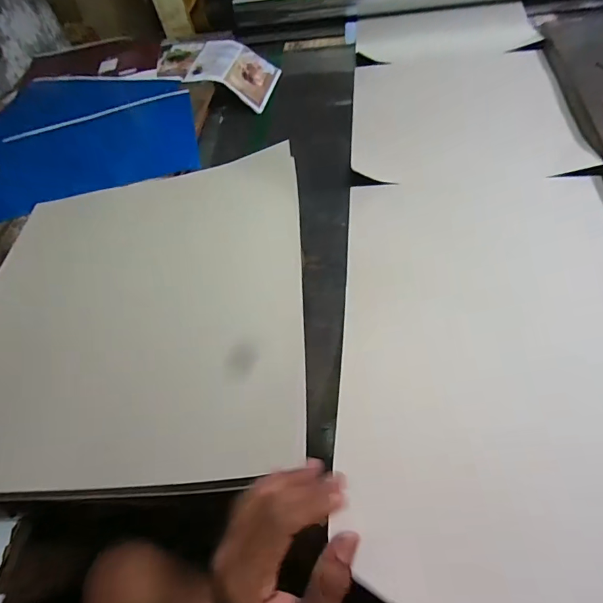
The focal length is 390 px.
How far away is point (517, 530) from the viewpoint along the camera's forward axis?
61.8cm

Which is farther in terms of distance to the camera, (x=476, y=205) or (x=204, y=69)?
(x=204, y=69)

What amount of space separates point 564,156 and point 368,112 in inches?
16.76

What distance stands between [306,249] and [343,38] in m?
0.82

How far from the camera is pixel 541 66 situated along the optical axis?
2.907ft

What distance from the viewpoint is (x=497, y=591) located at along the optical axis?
0.61 meters

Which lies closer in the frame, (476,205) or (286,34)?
(476,205)

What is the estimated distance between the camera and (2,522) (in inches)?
16.75

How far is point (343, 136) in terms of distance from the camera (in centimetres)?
87.8

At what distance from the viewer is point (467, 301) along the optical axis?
28.68 inches

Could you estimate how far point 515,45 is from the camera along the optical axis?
3.163 feet

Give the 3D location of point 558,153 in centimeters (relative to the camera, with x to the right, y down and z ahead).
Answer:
(49.3, -28.4, 74.5)

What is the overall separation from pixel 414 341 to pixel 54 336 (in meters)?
0.61

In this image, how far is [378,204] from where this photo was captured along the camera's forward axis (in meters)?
0.79

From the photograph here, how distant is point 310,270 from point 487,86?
676mm

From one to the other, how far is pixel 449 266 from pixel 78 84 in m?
1.03

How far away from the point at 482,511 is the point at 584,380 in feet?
0.91

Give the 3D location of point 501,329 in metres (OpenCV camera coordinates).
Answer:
(0.348, 0.049, 0.674)

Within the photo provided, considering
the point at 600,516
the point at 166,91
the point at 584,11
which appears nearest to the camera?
the point at 600,516

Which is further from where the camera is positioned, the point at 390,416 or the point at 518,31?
the point at 518,31

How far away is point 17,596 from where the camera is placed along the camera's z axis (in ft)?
1.43

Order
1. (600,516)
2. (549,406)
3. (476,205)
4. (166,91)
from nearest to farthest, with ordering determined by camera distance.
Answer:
(600,516) → (549,406) → (476,205) → (166,91)

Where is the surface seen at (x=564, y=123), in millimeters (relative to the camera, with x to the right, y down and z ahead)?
(530, -360, 783)
